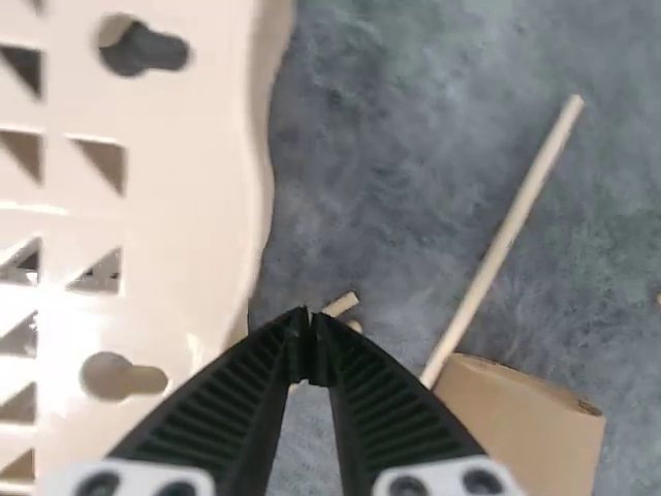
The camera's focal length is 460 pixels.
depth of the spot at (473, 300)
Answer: approximately 7.2 inches
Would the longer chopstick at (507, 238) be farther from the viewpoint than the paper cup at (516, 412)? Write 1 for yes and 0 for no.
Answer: 1
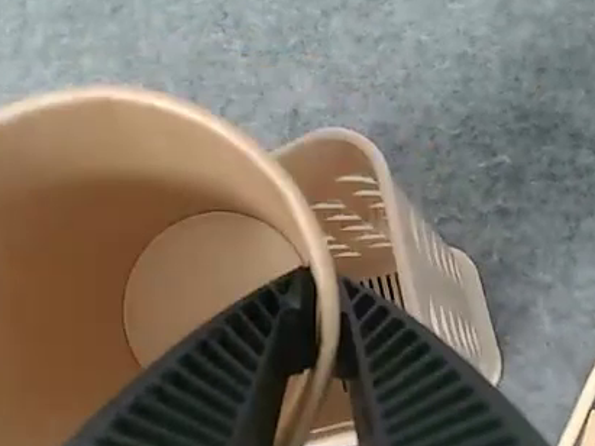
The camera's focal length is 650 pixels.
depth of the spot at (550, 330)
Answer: approximately 11.0 inches
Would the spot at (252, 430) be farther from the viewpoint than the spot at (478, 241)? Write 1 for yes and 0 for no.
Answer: 0
